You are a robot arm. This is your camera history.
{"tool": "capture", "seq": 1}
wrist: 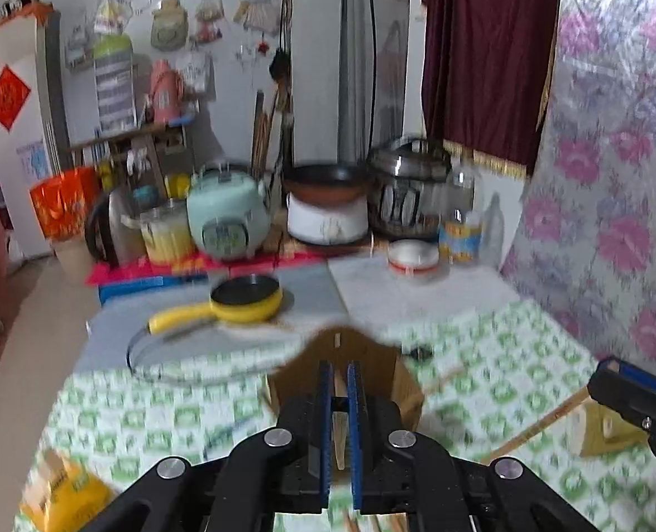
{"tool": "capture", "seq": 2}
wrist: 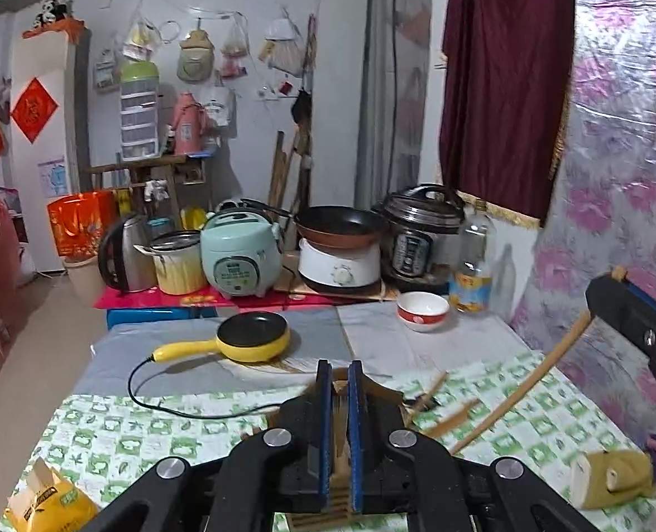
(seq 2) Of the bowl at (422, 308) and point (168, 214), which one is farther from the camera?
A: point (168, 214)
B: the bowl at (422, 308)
A
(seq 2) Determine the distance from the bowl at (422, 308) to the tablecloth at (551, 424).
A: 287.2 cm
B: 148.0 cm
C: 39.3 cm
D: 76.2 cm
C
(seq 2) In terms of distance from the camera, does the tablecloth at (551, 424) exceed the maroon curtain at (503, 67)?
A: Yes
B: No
B
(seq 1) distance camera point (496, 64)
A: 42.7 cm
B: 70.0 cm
B
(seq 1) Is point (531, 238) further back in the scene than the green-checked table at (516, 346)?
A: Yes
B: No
A
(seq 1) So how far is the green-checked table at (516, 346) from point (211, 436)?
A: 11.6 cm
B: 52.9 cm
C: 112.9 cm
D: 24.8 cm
B
